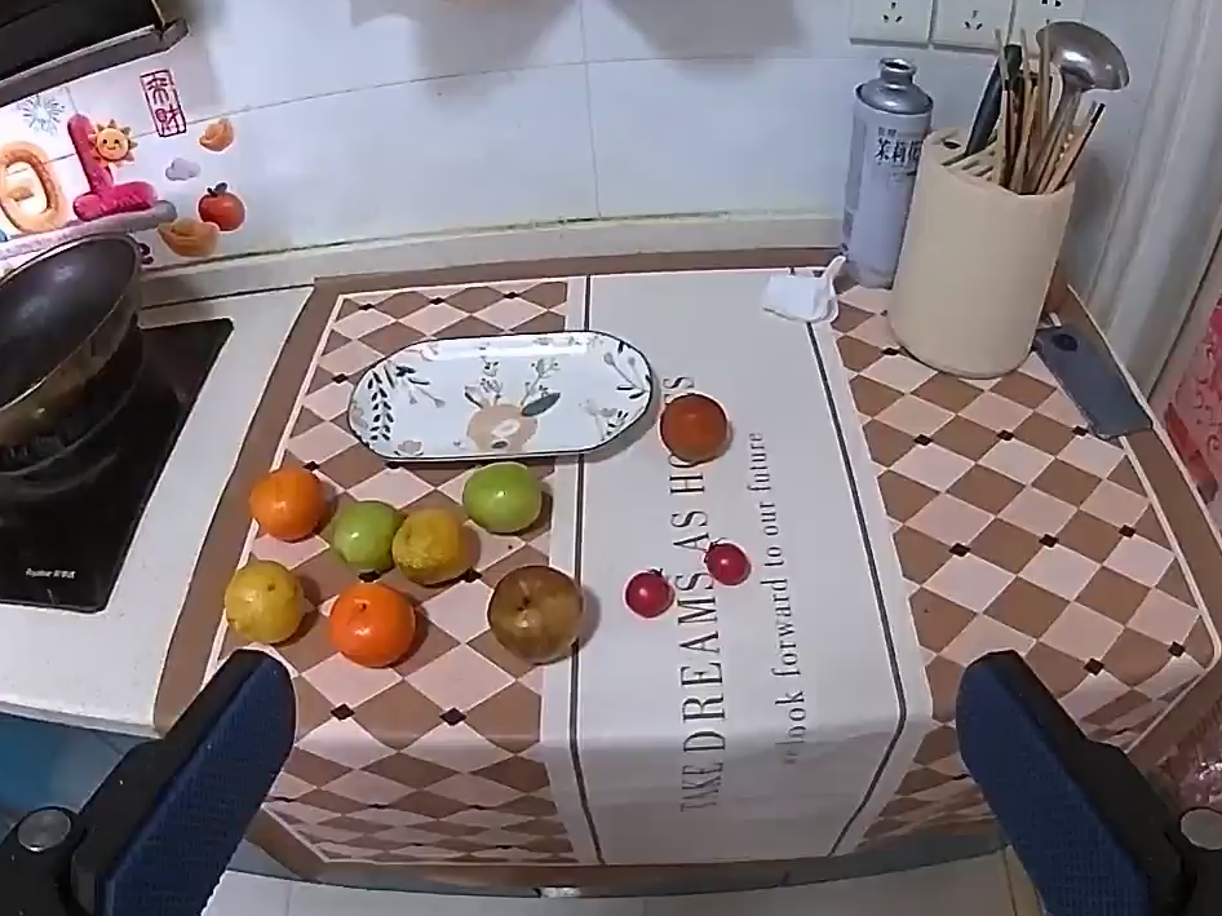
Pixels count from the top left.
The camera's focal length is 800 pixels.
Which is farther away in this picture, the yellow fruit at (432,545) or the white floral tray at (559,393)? The white floral tray.
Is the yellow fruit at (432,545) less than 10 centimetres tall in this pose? Yes.
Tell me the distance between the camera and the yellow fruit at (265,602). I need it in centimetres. Approximately 53.7 centimetres.
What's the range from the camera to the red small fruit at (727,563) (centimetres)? Approximately 58.7 centimetres.
